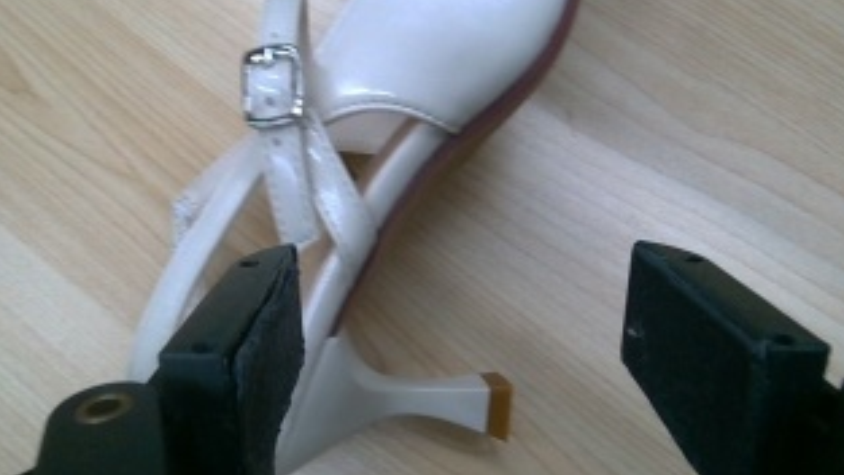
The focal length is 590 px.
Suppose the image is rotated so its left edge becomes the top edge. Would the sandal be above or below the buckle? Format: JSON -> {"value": "below"}
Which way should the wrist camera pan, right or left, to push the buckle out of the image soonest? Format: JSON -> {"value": "right"}
